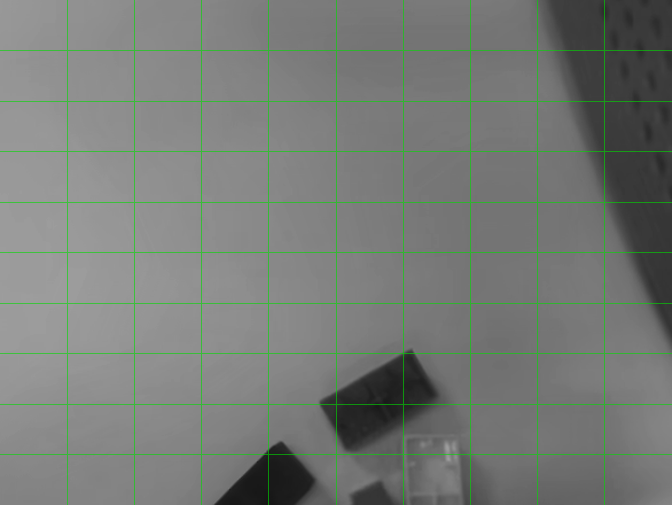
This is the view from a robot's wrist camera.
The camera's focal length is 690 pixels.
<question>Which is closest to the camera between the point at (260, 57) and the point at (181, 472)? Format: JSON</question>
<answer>{"answer": "point at (181, 472)"}</answer>
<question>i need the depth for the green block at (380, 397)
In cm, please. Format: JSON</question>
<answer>{"answer_cm": 20.7}</answer>
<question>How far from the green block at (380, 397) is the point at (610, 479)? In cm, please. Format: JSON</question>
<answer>{"answer_cm": 7.2}</answer>
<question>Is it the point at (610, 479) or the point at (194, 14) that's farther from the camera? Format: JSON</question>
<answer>{"answer": "point at (194, 14)"}</answer>
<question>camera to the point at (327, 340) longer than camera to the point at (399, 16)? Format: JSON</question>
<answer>{"answer": false}</answer>
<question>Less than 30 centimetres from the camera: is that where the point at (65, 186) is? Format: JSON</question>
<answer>{"answer": true}</answer>
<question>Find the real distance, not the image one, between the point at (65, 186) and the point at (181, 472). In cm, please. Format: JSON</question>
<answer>{"answer_cm": 9.9}</answer>
